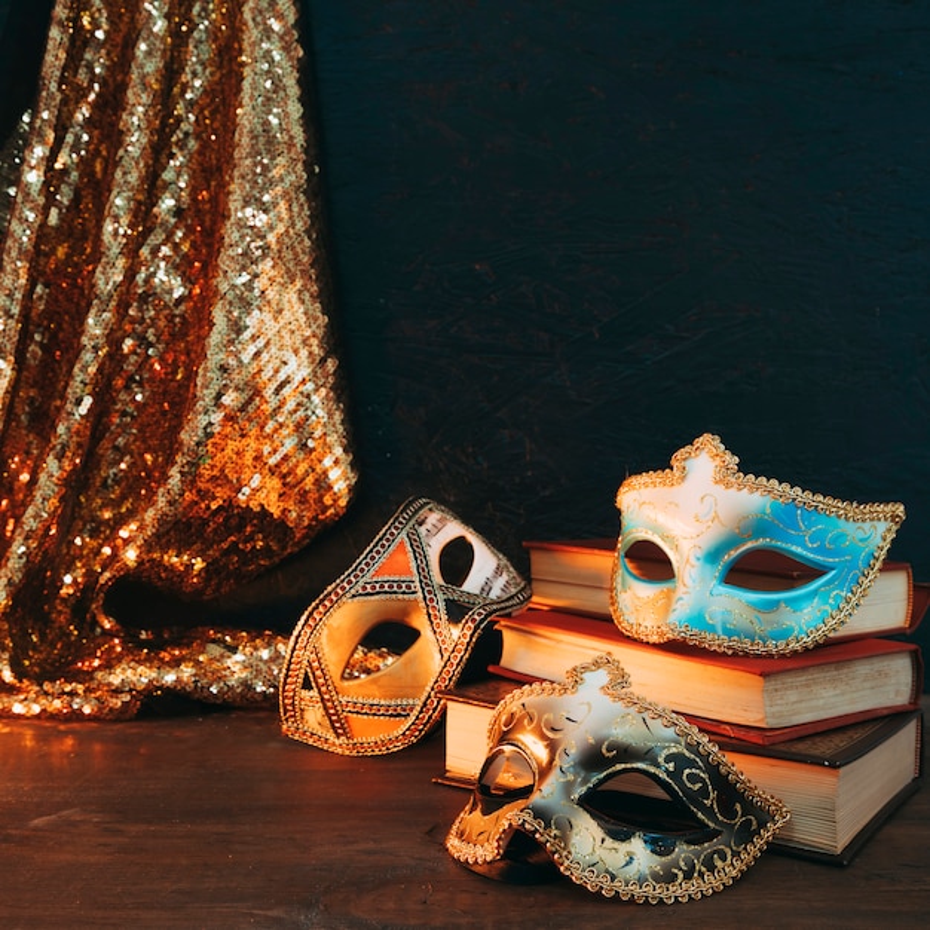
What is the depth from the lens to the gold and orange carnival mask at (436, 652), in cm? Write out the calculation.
Opposite edges: (473, 529), (312, 746)
True span across the view ≈ 24.6 cm
Span in pixels = √((473 - 312)² + (746 - 529)²) = 270 px
Focal length ≈ 1090 px
Depth = focal length × true span / span in pixels = 1090 × 24.6 / 270 = 99.3 cm
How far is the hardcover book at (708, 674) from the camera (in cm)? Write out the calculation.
Opposite edges: (500, 658), (919, 693)
True span across the view ≈ 31.1 cm
Span in pixels = √((919 - 500)² + (693 - 658)²) = 420 px
Depth = focal length × true span / span in pixels = 1090 × 31.1 / 420 = 80.7 cm
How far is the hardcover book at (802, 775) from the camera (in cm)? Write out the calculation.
Opposite edges: (445, 754), (915, 787)
True span across the view ≈ 32.1 cm
Span in pixels = √((915 - 445)² + (787 - 754)²) = 471 px
Depth = focal length × true span / span in pixels = 1090 × 32.1 / 471 = 74.3 cm
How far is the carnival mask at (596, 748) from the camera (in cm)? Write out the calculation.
Opposite edges: (499, 704), (719, 892)
True span across the view ≈ 17.7 cm
Span in pixels = √((719 - 499)² + (892 - 704)²) = 289 px
Depth = focal length × true span / span in pixels = 1090 × 17.7 / 289 = 66.8 cm
